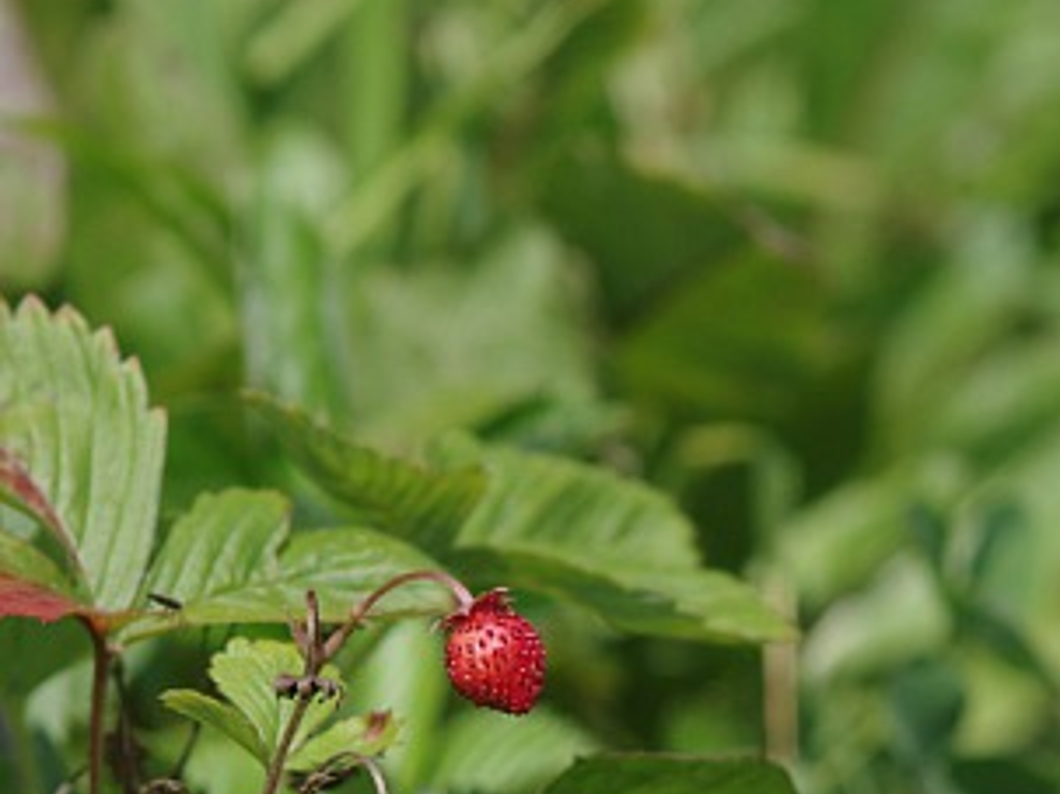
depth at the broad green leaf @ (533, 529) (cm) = 45.3
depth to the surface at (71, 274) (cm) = 61.8
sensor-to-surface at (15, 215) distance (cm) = 61.9
